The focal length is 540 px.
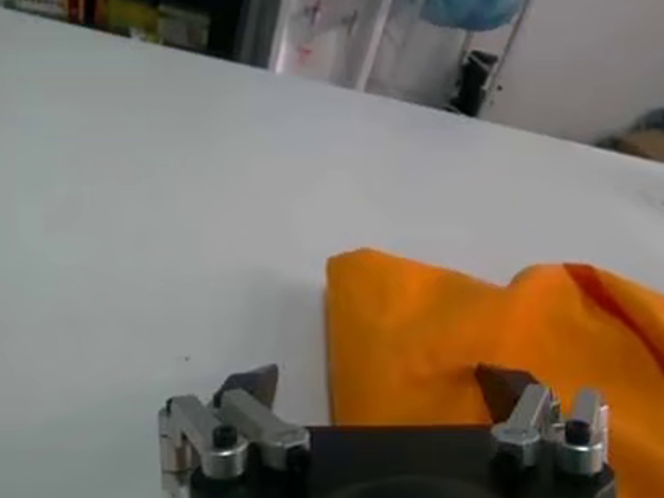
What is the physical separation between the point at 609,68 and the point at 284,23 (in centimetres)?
146.9

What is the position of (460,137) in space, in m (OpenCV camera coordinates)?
(0.143, -0.124, 0.586)

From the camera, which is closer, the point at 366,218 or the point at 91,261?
the point at 91,261

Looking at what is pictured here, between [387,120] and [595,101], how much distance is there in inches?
80.30

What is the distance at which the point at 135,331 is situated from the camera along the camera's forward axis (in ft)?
0.781

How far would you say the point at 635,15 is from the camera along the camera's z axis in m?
2.018

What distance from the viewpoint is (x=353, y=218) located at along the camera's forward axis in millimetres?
373

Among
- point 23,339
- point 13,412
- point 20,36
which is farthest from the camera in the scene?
point 20,36

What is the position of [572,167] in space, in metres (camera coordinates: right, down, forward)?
(0.285, -0.096, 0.616)

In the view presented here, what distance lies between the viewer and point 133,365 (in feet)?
0.732

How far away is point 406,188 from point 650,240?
25.7 cm

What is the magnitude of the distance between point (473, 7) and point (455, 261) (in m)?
1.331

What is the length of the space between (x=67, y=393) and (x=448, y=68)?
6.597 ft

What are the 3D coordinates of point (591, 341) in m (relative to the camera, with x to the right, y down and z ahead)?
(0.150, 0.053, 0.300)

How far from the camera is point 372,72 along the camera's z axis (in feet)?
6.414

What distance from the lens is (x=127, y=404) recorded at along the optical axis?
207 mm

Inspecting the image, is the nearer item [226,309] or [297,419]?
[297,419]

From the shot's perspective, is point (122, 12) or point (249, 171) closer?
point (249, 171)

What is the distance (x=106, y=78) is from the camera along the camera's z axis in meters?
0.449

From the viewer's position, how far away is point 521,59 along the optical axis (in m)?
2.049

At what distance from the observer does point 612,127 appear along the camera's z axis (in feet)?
7.641

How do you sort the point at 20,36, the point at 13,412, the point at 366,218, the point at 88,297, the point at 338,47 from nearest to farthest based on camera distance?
1. the point at 13,412
2. the point at 88,297
3. the point at 366,218
4. the point at 20,36
5. the point at 338,47

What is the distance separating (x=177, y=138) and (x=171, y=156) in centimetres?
3.1
